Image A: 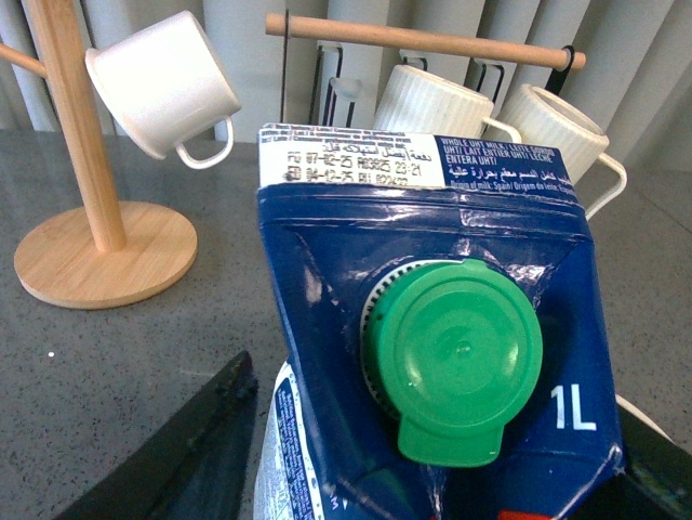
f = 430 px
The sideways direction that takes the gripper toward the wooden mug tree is left.
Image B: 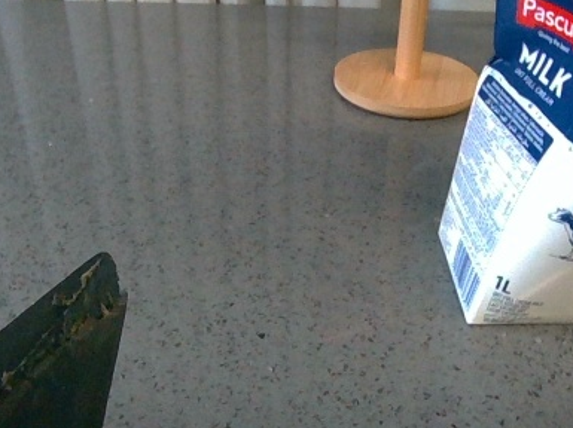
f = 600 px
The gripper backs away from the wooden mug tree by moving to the left.
